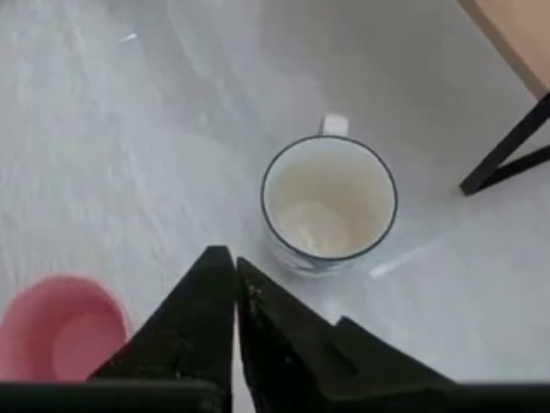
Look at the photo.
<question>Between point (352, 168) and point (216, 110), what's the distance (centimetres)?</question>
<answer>17.2 centimetres</answer>
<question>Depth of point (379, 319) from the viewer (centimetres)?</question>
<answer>44.7 centimetres</answer>
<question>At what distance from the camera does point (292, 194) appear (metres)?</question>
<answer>0.367 metres</answer>
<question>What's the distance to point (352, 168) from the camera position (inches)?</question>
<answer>14.7 inches</answer>
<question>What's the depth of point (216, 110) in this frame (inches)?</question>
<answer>19.6 inches</answer>
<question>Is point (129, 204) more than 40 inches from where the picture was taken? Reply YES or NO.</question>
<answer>NO</answer>
